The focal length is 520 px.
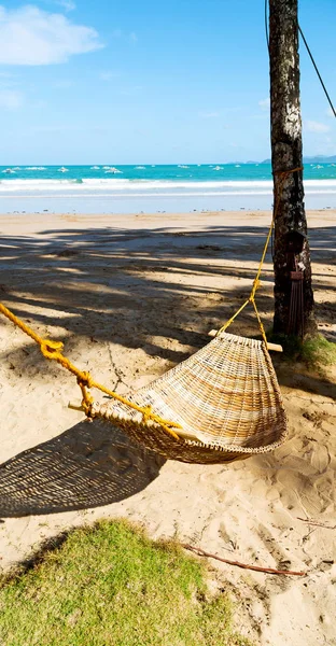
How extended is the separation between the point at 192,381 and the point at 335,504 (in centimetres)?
132

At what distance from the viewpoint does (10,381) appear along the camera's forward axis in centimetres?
473

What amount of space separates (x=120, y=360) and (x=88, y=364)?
310mm

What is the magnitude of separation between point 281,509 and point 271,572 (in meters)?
0.52

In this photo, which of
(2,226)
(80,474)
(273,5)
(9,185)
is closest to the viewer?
(80,474)

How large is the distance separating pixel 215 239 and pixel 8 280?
6219 mm

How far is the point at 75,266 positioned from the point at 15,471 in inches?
228

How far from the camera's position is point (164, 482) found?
346 cm

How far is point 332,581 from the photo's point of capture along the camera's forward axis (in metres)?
2.66

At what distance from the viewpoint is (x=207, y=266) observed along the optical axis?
357 inches

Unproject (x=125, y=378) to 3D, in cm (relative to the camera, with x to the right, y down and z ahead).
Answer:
(-39, 51, 477)

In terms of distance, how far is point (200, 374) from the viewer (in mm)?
4070

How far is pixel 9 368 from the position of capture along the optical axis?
4.95m

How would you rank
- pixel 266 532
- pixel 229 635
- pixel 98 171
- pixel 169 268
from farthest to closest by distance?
1. pixel 98 171
2. pixel 169 268
3. pixel 266 532
4. pixel 229 635

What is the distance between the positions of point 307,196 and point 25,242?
1891cm

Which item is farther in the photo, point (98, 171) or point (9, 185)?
point (98, 171)

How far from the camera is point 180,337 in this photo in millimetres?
5613

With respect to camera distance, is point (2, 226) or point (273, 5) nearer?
point (273, 5)

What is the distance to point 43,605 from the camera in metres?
2.40

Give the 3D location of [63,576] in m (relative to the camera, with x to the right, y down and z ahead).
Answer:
(-0.52, 1.26, 2.56)

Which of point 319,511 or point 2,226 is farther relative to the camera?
point 2,226

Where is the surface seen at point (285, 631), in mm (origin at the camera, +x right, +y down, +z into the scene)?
(541, 1415, 2367)

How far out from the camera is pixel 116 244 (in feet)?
38.6
